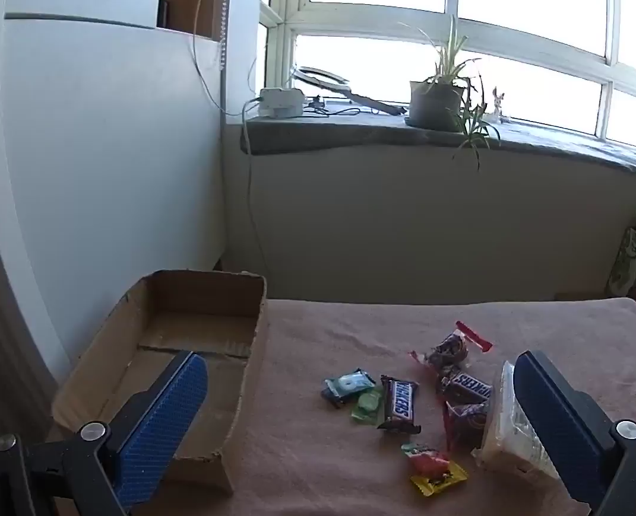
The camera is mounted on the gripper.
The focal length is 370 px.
The photo places point (607, 354) at a depth of 36cm.
The camera is separated from point (354, 10) by 125cm.
From the lens, point (226, 102) is about 78cm away.
The range from the camera to point (529, 325) is 43cm.
